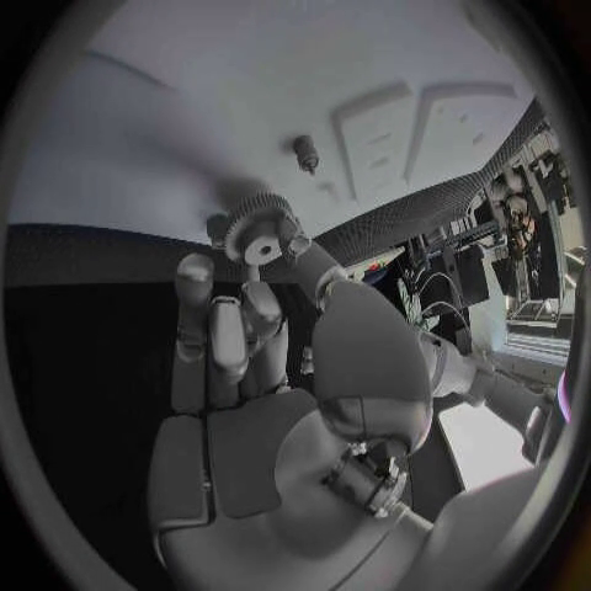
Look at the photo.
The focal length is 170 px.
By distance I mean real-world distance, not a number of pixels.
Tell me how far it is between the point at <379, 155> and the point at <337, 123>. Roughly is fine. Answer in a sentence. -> The 3D distance between the point at <379, 155> and the point at <337, 123> comes to 0.05 meters.
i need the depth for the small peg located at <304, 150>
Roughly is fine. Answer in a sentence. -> Looking through the camera, the small peg located at <304, 150> is about 0.09 meters away.
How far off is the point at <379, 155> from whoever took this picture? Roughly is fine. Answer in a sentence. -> Looking through the camera, the point at <379, 155> is about 0.11 meters away.
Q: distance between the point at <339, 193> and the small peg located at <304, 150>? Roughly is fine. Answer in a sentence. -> Between the point at <339, 193> and the small peg located at <304, 150>, the distance is 0.09 meters.
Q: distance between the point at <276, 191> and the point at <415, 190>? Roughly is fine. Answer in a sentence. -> A straight line from the point at <276, 191> to the point at <415, 190> would be 0.20 meters long.
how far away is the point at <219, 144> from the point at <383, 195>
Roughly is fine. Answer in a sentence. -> Measured point to point, the point at <383, 195> and the point at <219, 144> are 0.19 meters apart.
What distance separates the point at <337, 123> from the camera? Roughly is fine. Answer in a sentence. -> The camera's distance to the point at <337, 123> comes out to 0.08 meters.
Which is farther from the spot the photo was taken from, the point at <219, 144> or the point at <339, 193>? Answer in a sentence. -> Depth comparison of the point at <219, 144> and the point at <339, 193>: the farther is the point at <339, 193>.
